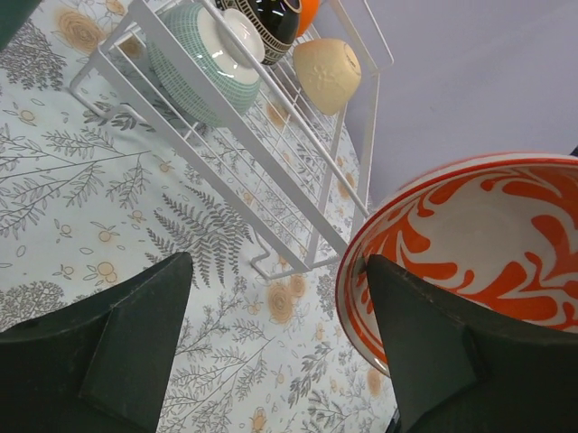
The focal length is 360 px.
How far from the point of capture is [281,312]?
38.7 centimetres

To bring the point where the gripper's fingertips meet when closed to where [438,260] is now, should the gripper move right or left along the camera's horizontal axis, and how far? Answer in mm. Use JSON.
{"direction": "right", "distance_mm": 74}

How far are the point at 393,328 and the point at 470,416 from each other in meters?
0.044

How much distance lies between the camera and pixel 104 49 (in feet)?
0.778

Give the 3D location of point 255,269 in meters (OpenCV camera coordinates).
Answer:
(-0.028, 0.052, 0.375)

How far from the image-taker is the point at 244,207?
12.14 inches

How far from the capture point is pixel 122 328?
86 millimetres

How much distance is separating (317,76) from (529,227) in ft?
1.215

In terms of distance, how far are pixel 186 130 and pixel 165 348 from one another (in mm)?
278

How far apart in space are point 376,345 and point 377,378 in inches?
15.83

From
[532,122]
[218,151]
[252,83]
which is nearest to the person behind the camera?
[252,83]

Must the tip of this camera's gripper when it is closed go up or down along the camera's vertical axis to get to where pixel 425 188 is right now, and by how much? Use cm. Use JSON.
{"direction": "up", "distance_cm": 2.8}

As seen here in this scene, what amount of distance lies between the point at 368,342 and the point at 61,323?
4.75 inches

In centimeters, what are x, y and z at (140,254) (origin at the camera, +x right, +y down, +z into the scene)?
(-11.1, 2.7, 27.6)

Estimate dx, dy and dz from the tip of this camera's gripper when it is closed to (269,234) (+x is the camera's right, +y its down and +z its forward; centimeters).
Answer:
(-1.0, -0.5, 17.6)

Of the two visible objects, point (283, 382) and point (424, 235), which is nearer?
point (424, 235)

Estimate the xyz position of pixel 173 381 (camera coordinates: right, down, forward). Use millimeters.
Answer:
(-82, 123, 267)

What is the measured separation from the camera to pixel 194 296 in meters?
0.304

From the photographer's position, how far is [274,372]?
1.154 ft

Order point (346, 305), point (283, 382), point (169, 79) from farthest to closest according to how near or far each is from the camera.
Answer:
point (283, 382), point (169, 79), point (346, 305)

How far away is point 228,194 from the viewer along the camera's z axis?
30.2 cm

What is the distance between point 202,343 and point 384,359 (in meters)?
0.183

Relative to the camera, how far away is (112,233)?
26.3cm

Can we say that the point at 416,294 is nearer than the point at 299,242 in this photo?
Yes

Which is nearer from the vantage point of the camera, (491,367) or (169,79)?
(491,367)

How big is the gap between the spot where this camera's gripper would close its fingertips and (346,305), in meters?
0.033

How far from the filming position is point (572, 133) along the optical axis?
547mm
